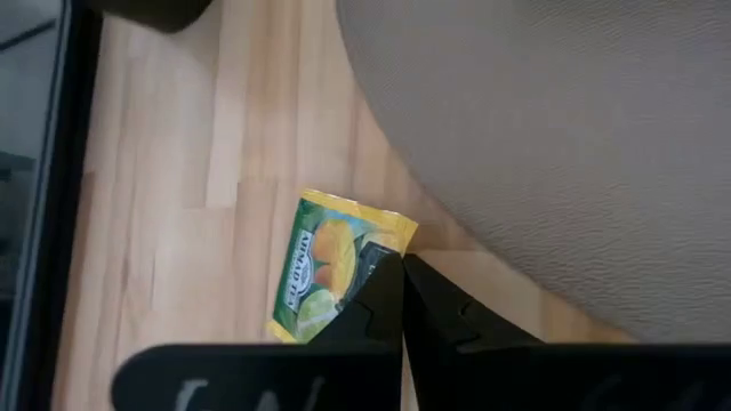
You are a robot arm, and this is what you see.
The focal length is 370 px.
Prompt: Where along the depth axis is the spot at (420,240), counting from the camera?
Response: 13.6 cm

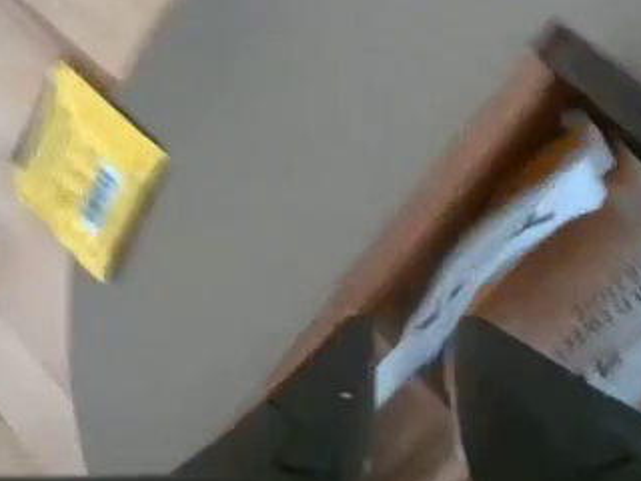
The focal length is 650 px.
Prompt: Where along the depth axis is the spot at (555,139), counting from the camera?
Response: 13.6 cm

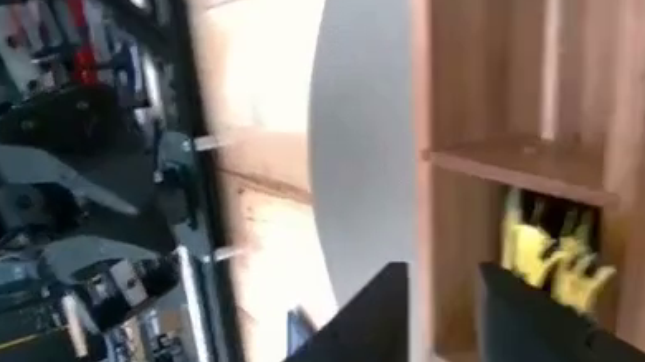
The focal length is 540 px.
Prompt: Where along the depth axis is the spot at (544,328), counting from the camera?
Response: 7.0 cm

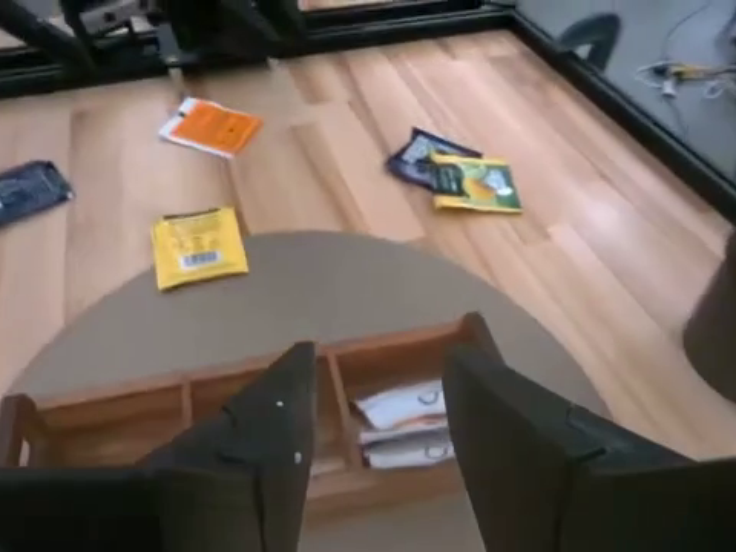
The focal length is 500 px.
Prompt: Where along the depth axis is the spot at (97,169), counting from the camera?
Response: 42.6 cm

